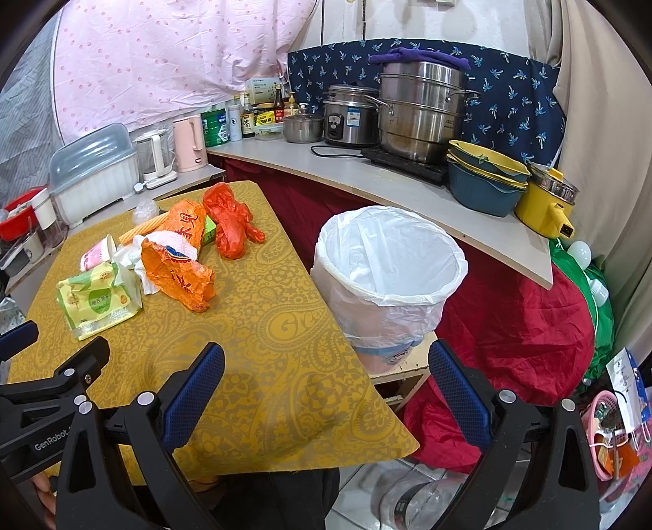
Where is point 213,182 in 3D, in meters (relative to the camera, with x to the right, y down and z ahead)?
(-0.442, -0.357, 0.865)

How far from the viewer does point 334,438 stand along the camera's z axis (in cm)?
23.3

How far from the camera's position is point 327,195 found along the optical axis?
0.762 meters

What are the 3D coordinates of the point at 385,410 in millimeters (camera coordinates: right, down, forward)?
(63, 149, 243)

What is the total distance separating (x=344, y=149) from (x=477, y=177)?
557 millimetres

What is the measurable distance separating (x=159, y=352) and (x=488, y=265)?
66.1 centimetres

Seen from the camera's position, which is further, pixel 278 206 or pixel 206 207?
pixel 278 206

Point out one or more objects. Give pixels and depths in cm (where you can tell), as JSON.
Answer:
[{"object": "curved counter", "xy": [367, 171], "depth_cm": 68.5}, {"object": "red bag", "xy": [230, 220], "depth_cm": 38.4}, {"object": "white-lined bin", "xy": [387, 269], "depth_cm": 56.4}, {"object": "pink paper cup", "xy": [98, 255]}, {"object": "orange plastic bag", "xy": [177, 275], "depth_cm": 28.6}, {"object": "green snack packet", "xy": [98, 299]}]

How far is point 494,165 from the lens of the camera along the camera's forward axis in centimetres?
42.7

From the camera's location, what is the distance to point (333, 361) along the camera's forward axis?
0.882ft

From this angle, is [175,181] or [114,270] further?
[175,181]

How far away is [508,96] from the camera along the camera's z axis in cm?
56.9

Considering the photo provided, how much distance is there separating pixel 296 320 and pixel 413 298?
15.4 centimetres

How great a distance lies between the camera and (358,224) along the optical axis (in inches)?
19.28

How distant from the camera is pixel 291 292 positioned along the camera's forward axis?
34.6cm

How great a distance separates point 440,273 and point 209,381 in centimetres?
44.8

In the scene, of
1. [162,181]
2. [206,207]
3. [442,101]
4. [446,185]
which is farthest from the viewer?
[162,181]

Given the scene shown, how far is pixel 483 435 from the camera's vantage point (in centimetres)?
5.6
